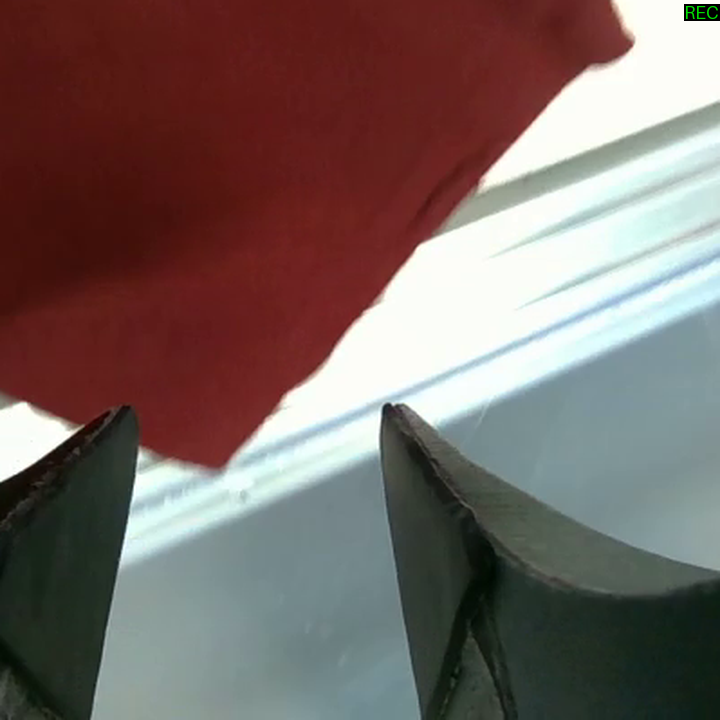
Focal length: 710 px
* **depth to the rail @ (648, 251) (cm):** 26.4
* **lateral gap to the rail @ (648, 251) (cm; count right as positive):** +14.1
